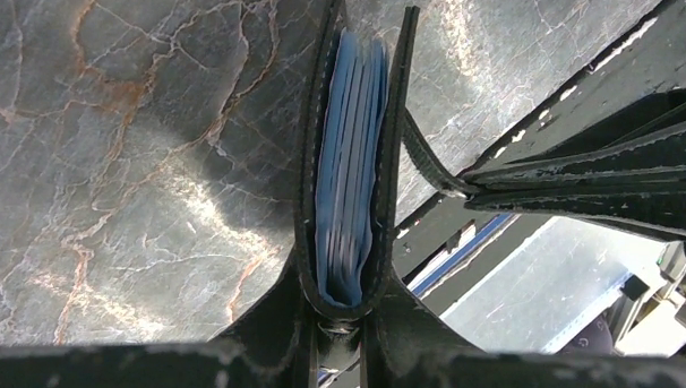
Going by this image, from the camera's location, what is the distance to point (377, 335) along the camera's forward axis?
7.7 centimetres

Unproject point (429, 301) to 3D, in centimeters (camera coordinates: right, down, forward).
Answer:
(5.3, 6.6, 30.1)

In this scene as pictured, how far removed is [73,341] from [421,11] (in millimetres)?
153

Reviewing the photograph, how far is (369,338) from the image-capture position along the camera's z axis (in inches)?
2.99

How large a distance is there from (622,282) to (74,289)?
0.662 m

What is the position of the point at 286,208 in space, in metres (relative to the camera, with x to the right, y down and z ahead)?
(-0.020, 0.005, 0.176)

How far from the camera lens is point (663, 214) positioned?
12.3 cm

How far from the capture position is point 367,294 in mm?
94

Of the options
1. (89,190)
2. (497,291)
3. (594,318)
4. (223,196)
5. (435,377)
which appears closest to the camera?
(435,377)

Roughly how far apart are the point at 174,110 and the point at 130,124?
1.1cm

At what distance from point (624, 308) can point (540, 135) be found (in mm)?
549

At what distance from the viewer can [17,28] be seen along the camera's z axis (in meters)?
0.096

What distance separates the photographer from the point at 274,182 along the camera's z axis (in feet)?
0.538

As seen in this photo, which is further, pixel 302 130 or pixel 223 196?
pixel 223 196

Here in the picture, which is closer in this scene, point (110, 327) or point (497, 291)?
point (110, 327)

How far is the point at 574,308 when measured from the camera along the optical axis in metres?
0.561

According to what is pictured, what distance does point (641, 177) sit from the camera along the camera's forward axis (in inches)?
4.89

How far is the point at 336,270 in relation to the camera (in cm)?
8.8

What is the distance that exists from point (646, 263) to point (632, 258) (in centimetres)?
8.8

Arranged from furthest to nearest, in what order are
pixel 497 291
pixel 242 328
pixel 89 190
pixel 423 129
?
pixel 497 291, pixel 423 129, pixel 89 190, pixel 242 328

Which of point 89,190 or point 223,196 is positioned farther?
point 223,196

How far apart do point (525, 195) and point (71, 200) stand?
0.124m

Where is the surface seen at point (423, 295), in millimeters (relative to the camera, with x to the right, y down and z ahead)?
(48, 61, 294)
